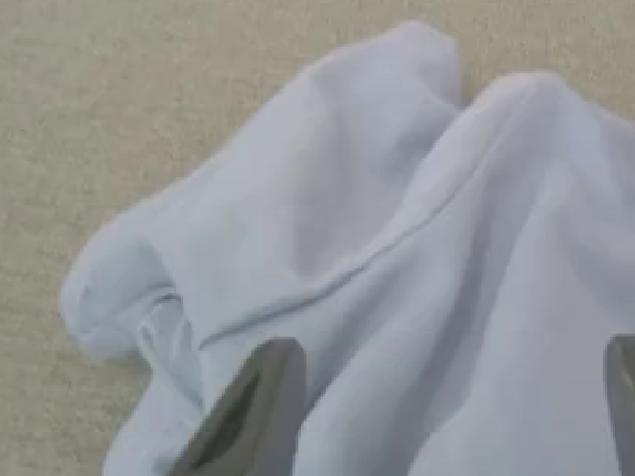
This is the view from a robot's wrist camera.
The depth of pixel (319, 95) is 211 millimetres.
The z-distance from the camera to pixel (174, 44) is 283 millimetres.
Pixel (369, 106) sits 218 millimetres from the camera.
